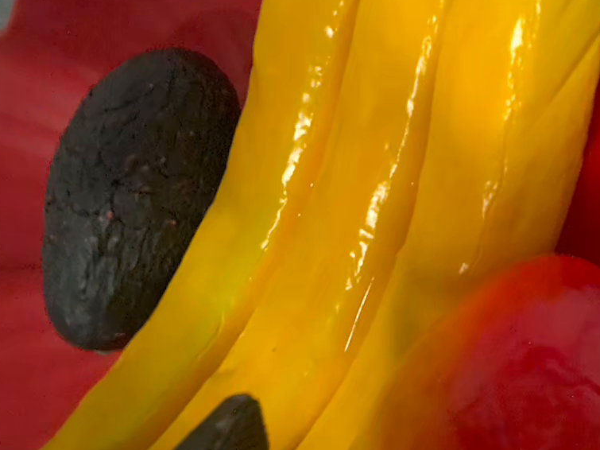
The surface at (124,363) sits 7.3 in from the camera.
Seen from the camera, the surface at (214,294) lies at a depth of 7.0 in.
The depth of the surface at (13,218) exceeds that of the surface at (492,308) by 5.7 in.
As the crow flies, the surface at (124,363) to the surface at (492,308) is 4.9 in.
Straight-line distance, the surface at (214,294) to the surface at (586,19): 5.1 in.
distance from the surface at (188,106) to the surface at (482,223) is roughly 4.2 in
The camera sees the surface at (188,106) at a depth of 7.2 in.
